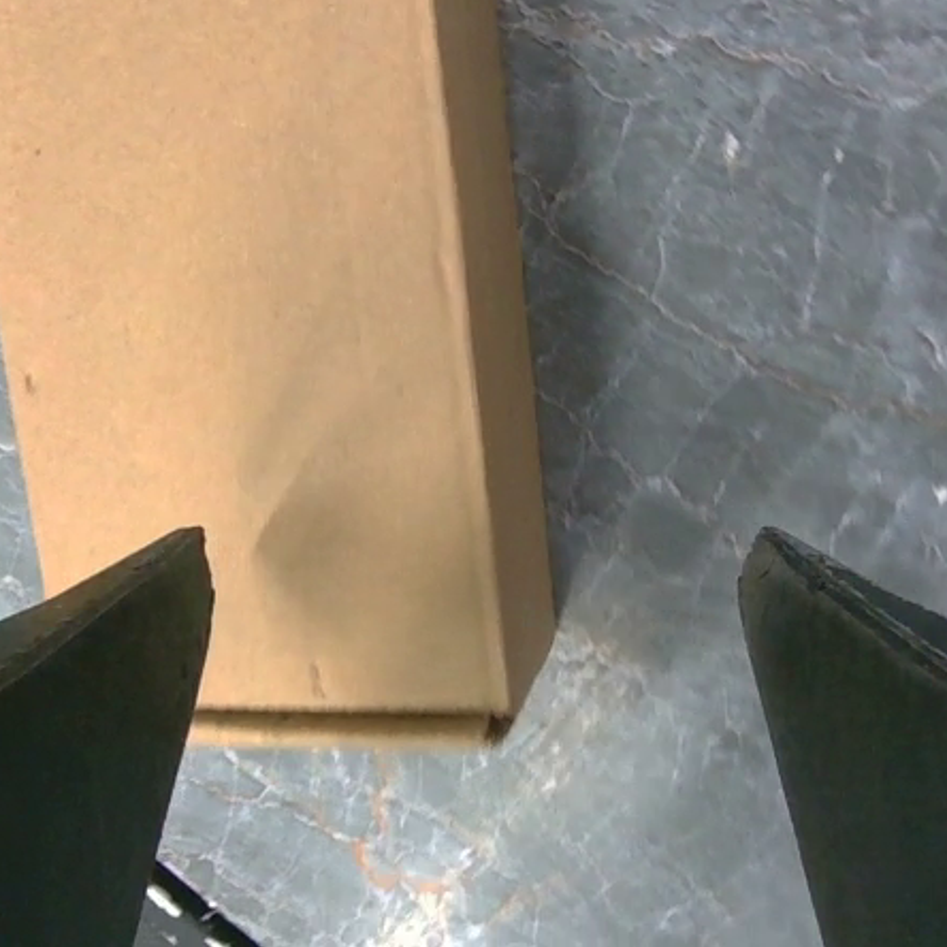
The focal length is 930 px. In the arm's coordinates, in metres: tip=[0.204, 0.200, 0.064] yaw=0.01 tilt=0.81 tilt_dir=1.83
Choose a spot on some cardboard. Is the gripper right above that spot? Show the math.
Cardboard: pixel (233, 99)
Spot straight below the gripper: (479, 541)
Offset right in the picture ≈ -0.041 m
Offset up in the picture ≈ 0.073 m
Picture right, in the arm's axes = (cos(yaw), sin(yaw)) = (cos(0.01), sin(0.01)) = (1.000, 0.010)
Picture up, in the arm's axes = (-sin(yaw), cos(yaw)) = (-0.010, 1.000)
Move = offset right × picture right + offset up × picture up = -0.041 × (1.000, 0.010) + 0.073 × (-0.010, 1.000) = (-0.042, 0.073) m
Goal = tip + move = (0.204, 0.200) + (-0.042, 0.073) = (0.162, 0.273) m
Distance to move = √((-0.042)² + 0.073²) = 0.084 m
Lined up (within 0.02 m)? 0.084 ≥ 0.02, so no
